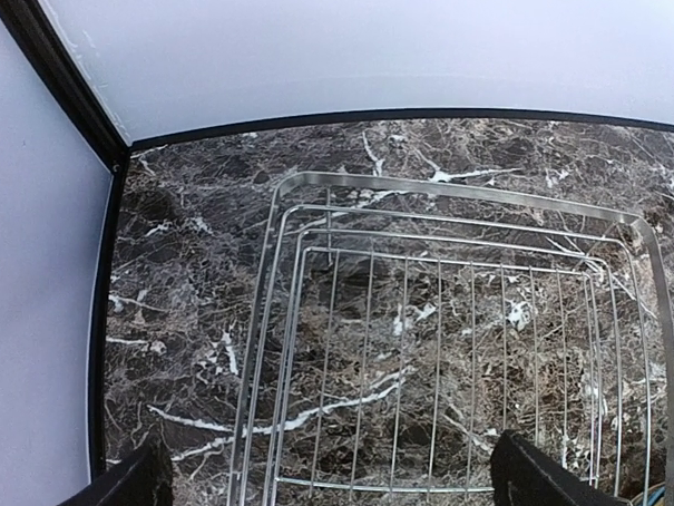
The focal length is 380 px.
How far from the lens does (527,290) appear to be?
0.341 m

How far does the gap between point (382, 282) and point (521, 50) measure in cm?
32.0

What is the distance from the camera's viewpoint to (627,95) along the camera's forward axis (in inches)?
16.77

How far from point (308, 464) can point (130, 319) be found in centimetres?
21.3

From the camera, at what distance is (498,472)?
8.8 centimetres

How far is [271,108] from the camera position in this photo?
1.428 feet

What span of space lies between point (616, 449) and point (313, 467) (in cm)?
29.6

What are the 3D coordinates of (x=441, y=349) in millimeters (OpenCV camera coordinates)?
(92, 84, 320)

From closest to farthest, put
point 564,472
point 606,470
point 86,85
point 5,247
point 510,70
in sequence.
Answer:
point 564,472
point 5,247
point 606,470
point 86,85
point 510,70

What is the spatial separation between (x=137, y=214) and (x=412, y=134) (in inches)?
12.55

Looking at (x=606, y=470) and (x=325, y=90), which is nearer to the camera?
(x=606, y=470)

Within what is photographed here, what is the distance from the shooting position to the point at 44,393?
0.265 meters

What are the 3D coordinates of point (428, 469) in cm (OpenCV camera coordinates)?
(7.7, 17.9, 27.7)

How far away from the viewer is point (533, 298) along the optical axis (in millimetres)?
338

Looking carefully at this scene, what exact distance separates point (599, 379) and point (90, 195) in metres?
0.597

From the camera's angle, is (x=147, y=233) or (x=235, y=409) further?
(x=147, y=233)

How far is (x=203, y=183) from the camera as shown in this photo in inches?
15.35

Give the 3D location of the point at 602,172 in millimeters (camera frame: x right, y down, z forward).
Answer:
(341, -104, 403)

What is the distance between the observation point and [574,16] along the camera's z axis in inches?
12.59

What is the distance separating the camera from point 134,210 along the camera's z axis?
1.238 ft

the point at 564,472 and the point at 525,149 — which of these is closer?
the point at 564,472

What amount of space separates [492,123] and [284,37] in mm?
265

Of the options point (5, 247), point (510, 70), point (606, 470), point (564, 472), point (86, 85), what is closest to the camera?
point (564, 472)
